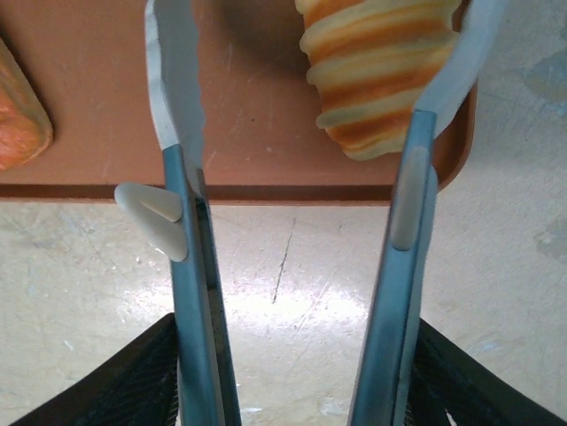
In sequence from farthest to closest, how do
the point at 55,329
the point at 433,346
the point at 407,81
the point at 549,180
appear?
the point at 55,329 > the point at 549,180 > the point at 407,81 > the point at 433,346

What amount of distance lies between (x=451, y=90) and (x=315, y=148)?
0.095 metres

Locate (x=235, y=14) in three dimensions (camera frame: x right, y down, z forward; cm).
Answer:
(-2.5, -10.1, 17.7)

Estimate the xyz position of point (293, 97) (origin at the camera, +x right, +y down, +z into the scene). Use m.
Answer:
(0.005, -0.059, 0.181)

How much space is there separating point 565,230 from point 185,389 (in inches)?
7.89

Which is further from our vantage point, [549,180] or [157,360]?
[549,180]

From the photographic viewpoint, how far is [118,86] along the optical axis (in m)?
0.192

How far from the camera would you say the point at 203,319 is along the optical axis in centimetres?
8.3

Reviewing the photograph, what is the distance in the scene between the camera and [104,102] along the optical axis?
194 millimetres

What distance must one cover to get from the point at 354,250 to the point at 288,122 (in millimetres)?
79

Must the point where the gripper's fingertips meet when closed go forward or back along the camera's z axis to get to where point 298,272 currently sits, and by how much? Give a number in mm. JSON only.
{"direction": "forward", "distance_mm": 106}

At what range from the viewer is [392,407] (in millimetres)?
74

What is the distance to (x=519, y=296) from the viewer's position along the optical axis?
0.189 m

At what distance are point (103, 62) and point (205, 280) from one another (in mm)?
163

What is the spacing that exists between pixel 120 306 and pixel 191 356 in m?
0.164

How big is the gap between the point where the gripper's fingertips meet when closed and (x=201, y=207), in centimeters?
4.2

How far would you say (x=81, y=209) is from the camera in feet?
0.695

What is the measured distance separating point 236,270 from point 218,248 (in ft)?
0.055

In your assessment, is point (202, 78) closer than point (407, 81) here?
No

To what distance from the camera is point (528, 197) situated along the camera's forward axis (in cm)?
17.9

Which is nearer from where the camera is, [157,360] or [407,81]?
[157,360]

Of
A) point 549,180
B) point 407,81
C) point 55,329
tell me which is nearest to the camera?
point 407,81

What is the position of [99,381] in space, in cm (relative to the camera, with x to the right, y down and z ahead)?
(-3.3, 3.0, 6.1)

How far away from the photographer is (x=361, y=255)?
0.195 metres

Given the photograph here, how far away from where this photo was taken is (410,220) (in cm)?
8.2

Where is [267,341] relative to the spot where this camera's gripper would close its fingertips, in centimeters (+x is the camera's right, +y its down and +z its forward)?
(-1.1, 4.7, 11.6)

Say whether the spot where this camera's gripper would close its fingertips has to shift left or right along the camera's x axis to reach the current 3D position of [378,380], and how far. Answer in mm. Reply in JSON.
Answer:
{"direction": "right", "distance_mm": 19}
